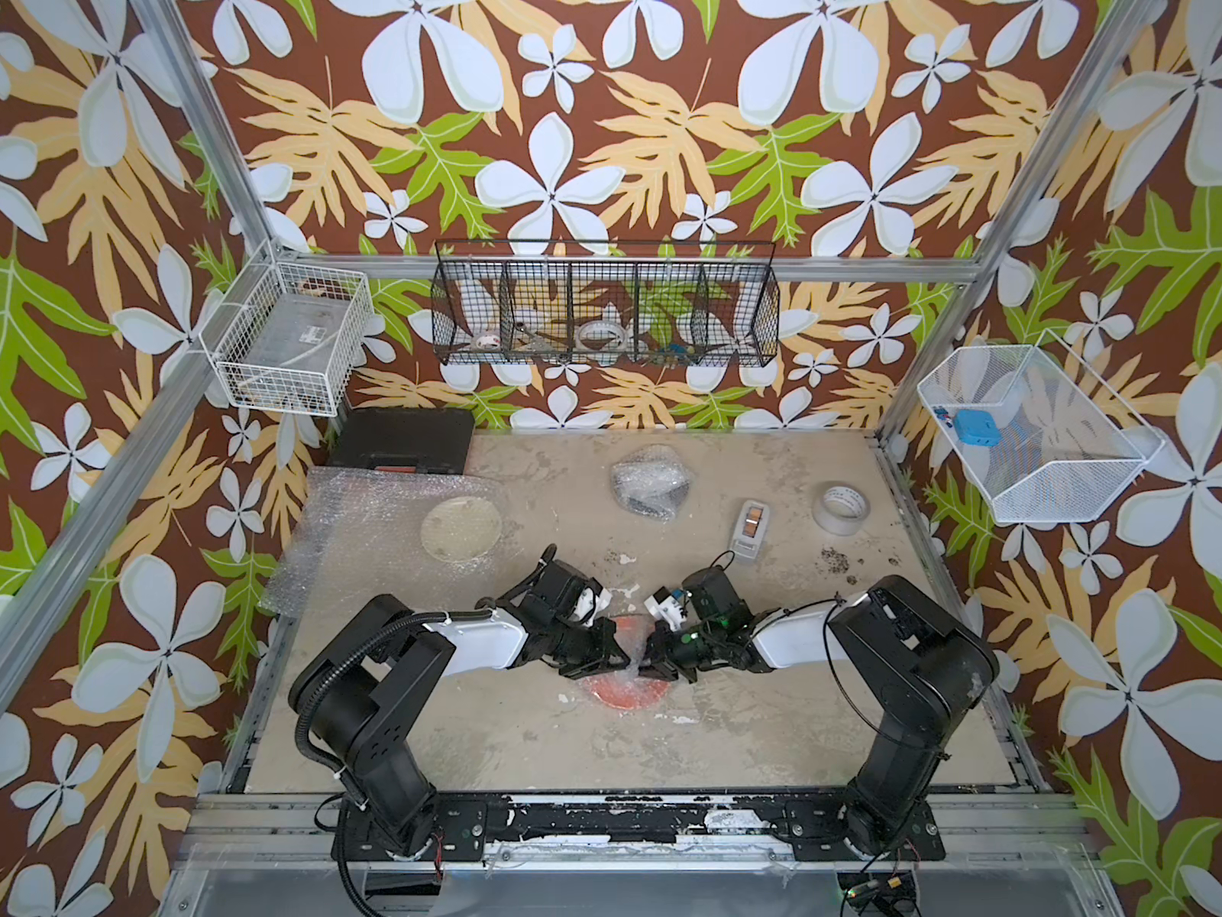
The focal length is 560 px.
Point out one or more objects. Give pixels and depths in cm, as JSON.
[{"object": "black plastic case", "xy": [418, 439], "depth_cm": 121.0}, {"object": "black base rail", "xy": [584, 826], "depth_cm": 76.5}]
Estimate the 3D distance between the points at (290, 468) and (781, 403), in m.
0.999
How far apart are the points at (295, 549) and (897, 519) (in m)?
1.142
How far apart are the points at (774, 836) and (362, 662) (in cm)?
59.1
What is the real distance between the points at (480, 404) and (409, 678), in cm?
82.4
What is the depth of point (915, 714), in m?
0.492
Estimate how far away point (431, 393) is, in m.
1.194
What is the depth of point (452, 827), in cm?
75.7
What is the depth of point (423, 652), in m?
0.486
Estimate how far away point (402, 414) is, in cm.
120.9
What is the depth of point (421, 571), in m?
0.994
